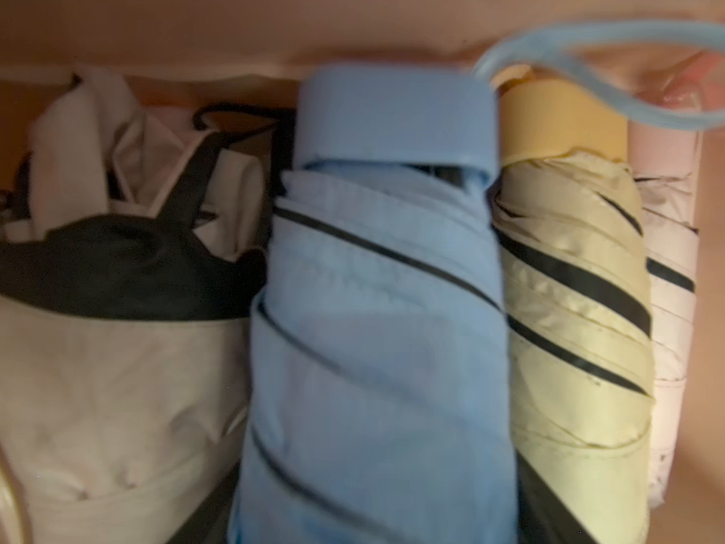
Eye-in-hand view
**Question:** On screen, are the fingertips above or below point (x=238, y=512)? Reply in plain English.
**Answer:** In the photo, the fingertips are above point (x=238, y=512).

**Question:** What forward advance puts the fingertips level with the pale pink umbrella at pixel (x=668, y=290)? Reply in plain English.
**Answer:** About 1.9 inches.

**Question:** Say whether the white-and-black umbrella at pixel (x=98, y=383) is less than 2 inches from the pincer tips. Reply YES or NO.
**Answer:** NO

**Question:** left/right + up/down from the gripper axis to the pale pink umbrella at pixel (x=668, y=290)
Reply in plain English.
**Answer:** Shift 4.3 inches to the right and 0.9 inches up.

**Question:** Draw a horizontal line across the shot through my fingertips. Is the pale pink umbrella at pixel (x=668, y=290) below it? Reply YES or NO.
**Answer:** NO.

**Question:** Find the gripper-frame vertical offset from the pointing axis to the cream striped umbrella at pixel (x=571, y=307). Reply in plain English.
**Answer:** Shift 1.4 inches up.

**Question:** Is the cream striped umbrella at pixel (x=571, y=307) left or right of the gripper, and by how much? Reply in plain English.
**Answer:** Probably 2.1 inches to the right.

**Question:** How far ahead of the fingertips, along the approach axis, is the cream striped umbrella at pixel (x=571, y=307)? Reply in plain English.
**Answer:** It's 0.7 inches.

